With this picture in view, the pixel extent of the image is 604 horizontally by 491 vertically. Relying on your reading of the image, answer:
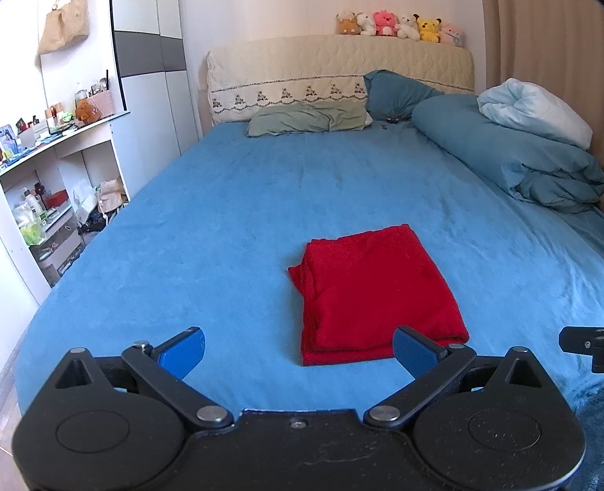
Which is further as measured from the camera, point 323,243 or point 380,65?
point 380,65

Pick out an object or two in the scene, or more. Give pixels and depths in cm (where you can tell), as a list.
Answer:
- blue bed sheet [222, 225]: 65.7 cm
- folded blue duvet [509, 155]: 66.1 cm
- red garment [374, 294]: 42.3 cm
- pale blanket [537, 108]

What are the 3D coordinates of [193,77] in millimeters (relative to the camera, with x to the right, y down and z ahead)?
(-780, -1238, 1764)

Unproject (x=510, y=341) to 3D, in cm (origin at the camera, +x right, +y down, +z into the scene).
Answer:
(30.0, 13.2, 32.1)

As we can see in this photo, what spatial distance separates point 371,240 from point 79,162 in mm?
1396

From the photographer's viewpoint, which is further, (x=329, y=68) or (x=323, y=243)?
(x=329, y=68)

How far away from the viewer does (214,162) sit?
3.569ft

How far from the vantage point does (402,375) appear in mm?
309

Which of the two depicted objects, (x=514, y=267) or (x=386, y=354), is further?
(x=514, y=267)

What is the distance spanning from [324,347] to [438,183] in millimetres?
653

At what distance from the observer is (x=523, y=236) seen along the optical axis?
535 mm

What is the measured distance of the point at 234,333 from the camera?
1.267 ft

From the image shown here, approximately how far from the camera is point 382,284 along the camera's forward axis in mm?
440

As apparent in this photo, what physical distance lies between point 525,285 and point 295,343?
41.9cm

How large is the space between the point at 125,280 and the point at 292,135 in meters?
1.123

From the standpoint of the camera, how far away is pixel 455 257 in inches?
19.35

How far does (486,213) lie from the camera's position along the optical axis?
2.045 feet

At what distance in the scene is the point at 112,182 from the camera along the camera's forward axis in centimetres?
106.1
